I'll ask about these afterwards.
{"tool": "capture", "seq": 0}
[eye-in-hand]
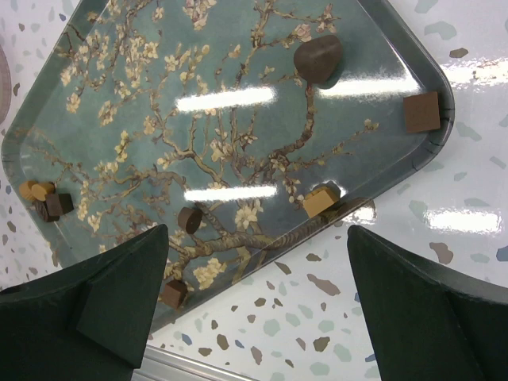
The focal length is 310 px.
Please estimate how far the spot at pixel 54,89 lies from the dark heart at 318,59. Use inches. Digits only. 12.4
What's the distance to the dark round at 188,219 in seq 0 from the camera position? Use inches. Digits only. 11.3
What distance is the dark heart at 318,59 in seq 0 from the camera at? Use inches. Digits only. 8.3
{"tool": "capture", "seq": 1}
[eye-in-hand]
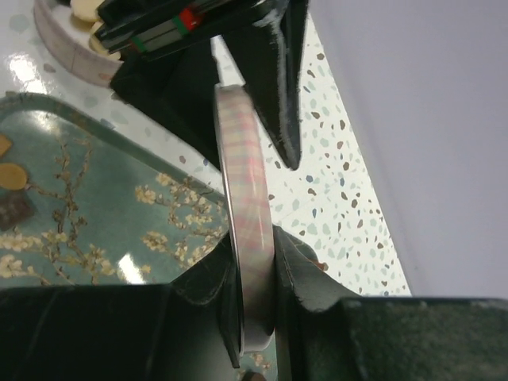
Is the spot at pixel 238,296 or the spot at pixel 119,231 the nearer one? spot at pixel 238,296
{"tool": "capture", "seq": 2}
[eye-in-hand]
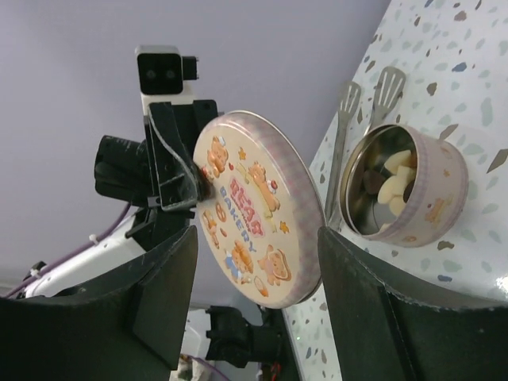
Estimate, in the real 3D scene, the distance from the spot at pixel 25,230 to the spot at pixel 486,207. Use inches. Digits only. 33.6
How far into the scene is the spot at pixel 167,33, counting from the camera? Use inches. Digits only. 21.4
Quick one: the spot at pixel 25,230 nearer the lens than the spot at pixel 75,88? no
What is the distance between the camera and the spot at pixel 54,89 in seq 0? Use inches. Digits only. 14.0
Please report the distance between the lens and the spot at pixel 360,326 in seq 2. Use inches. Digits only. 3.3
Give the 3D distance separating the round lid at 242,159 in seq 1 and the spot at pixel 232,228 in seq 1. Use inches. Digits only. 0.9
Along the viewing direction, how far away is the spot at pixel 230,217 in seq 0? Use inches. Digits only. 11.5
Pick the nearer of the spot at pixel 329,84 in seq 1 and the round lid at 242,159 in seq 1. round lid at 242,159 in seq 1
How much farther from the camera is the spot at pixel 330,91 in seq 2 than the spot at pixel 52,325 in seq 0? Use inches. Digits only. 22.7
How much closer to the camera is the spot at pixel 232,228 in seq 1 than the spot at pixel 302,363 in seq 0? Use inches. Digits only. 8.0
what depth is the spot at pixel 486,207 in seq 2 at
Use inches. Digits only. 11.5
